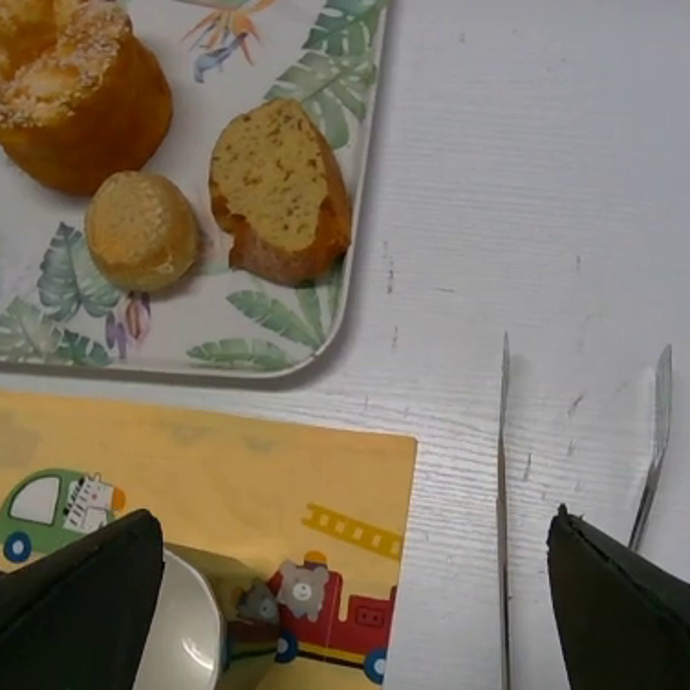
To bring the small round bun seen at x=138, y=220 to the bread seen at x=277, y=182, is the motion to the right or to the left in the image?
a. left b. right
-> b
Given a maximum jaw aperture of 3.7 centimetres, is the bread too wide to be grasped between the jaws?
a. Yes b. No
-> a
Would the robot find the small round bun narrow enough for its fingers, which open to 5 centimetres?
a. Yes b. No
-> b
